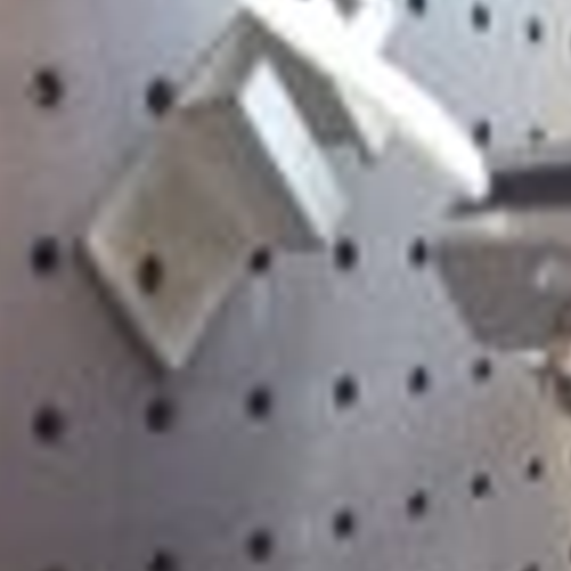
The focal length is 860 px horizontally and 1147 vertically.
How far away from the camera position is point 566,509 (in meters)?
0.261

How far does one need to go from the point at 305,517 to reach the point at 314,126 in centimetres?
6.8

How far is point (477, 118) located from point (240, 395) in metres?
0.092

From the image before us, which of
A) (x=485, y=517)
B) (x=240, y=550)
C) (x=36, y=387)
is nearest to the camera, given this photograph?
(x=36, y=387)

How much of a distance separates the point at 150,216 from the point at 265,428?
0.152ft

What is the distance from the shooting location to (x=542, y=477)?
0.253m

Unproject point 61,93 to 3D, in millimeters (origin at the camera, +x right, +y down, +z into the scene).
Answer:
(-44, -28, 163)

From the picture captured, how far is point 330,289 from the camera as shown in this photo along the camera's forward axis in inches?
7.95

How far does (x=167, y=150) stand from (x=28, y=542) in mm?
65

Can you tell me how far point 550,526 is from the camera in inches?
10.07

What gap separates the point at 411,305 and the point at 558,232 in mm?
105

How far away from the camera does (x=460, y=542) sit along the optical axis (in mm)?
231

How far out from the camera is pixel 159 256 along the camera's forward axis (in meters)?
0.172

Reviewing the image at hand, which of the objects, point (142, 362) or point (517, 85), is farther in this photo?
point (517, 85)

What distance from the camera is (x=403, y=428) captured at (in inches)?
8.53

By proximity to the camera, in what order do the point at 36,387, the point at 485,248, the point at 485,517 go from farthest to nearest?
the point at 485,517 → the point at 36,387 → the point at 485,248

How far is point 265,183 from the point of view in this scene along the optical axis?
0.540ft

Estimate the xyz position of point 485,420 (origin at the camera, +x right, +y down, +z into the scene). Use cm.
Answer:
(5.6, 2.9, 23.6)

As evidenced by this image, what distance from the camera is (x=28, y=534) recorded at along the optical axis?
15.9cm

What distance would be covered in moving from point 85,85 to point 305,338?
0.221ft

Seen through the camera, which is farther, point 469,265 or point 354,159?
point 354,159

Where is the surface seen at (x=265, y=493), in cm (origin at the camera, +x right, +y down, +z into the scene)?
(-0.5, 3.5, 19.2)

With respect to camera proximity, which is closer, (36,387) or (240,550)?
(36,387)
